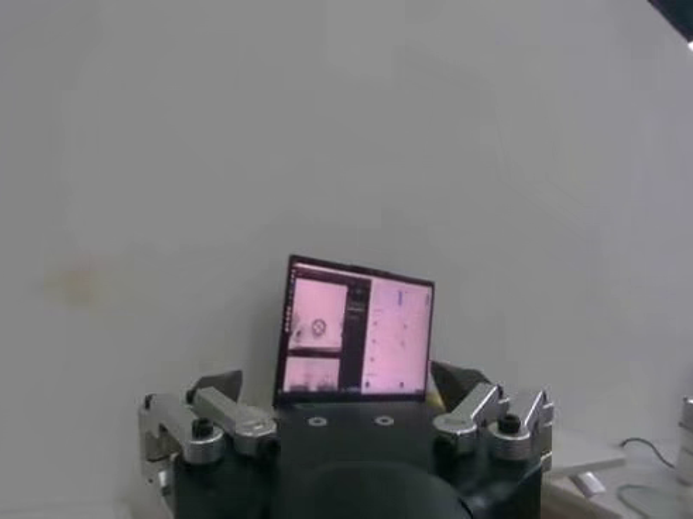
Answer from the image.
Where along the depth axis is the laptop @ (357, 330), counting from the camera (m)?
Answer: 0.86
Depth of the surface at (157, 255) from the viewer (m)?
Answer: 0.73
Given the surface at (284, 408) and the surface at (613, 144), return the one farther from the camera.
Answer: surface at (613, 144)
Of the surface at (497, 44) and the surface at (21, 92), which lies nearer to the camera?
Answer: surface at (21, 92)
Q: distance between the laptop @ (357, 330) and the surface at (613, 144) (m)?
Answer: 1.14
Give me the range from the camera to the surface at (479, 224). (Unit: m)
Answer: 1.16
